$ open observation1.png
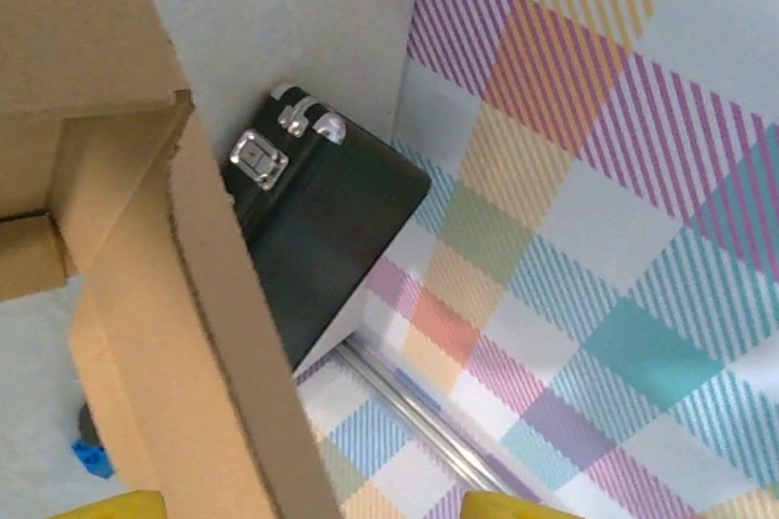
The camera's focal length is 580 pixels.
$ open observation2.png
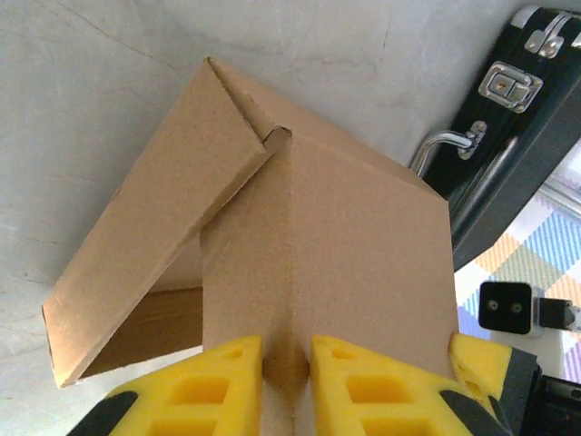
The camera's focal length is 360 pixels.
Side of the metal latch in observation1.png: left.
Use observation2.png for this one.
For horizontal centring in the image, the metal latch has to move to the left.
